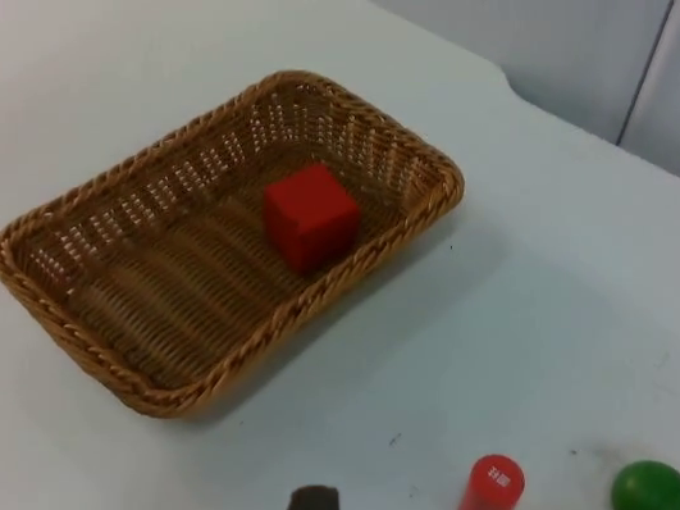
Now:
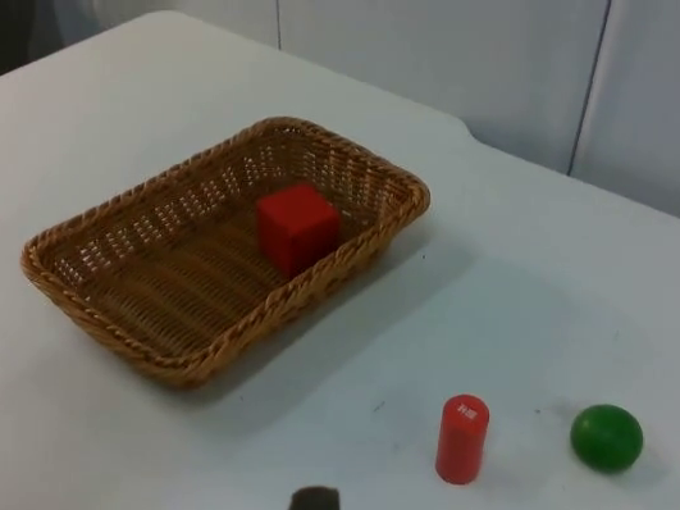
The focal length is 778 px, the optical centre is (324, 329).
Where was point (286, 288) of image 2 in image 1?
[295, 303]
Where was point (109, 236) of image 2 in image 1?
[94, 220]
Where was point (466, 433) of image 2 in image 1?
[497, 503]
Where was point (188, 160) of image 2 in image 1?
[186, 127]
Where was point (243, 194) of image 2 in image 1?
[249, 162]
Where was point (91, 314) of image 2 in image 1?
[71, 331]
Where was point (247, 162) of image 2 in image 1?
[254, 124]
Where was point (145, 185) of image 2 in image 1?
[135, 159]
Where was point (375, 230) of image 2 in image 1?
[400, 228]
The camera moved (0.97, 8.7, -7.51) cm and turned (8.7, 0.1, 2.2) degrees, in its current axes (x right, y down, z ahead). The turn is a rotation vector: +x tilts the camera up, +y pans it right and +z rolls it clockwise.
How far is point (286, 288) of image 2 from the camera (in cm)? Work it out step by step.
Same point in image 1: (295, 303)
Lens distortion: small
Corrected for the turn = (295, 303) rotated by (-8.7, -0.1, -2.2) degrees = (295, 423)
Disparity in y = 423 - 288 = 135 px
Pixels from centre = 423 - 329 = 94 px
Depth = (focal length · move down - pixels from centre · move ahead) / disparity = (778 · 8.7 - 94 · (-7.51)) / 135 = (6768.6 - (-705.94)) / 135 = 7474.54 / 135 = 55.4 cm
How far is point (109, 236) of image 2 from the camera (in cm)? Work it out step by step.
Same point in image 1: (94, 220)
Lens distortion: small
Corrected for the turn = (94, 220) rotated by (-8.7, -0.1, -2.2) degrees = (93, 348)
Disparity in y = 348 - 236 = 112 px
Pixels from centre = 348 - 329 = 19 px
Depth = (focal length · move down - pixels from centre · move ahead) / disparity = (778 · 8.7 - 19 · (-7.51)) / 112 = (6768.6 - (-142.69)) / 112 = 6911.29 / 112 = 61.7 cm
